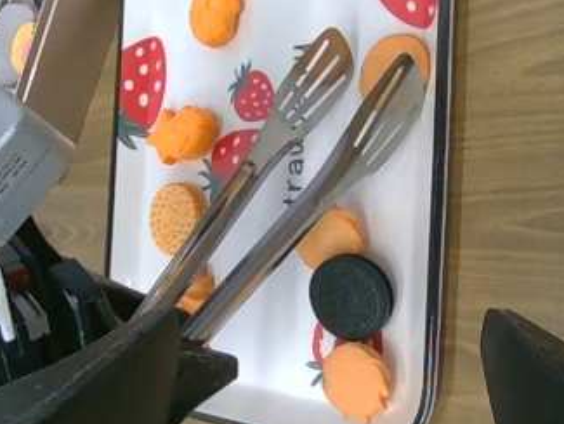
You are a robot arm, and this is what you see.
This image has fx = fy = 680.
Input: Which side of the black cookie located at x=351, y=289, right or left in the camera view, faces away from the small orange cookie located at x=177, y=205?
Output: right
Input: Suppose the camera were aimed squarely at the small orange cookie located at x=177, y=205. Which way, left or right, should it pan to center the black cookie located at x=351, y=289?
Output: right
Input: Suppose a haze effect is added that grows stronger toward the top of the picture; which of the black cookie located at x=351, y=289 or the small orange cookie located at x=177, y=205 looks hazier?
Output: the small orange cookie
